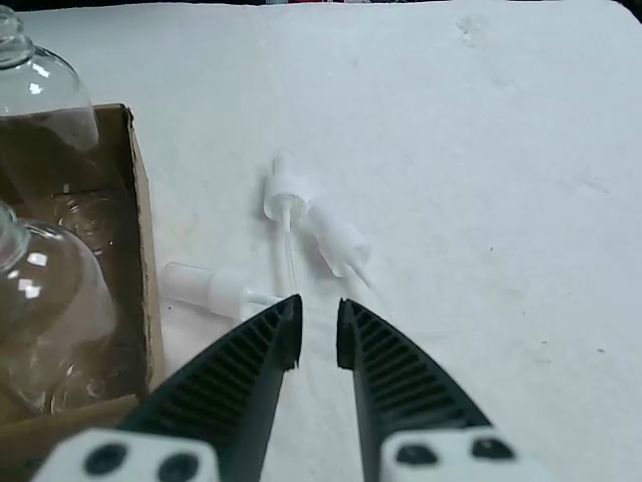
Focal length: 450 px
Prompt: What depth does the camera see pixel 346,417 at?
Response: It's roughly 19.9 centimetres from the lens.

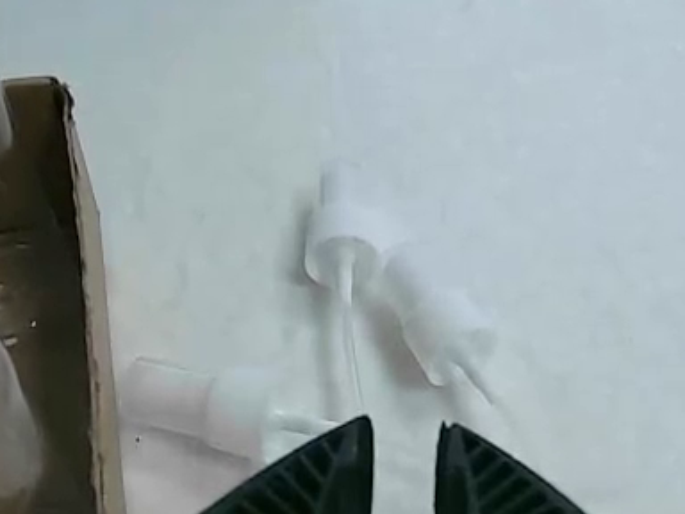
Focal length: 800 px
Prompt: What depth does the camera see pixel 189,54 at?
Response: It's roughly 34.2 centimetres from the lens.

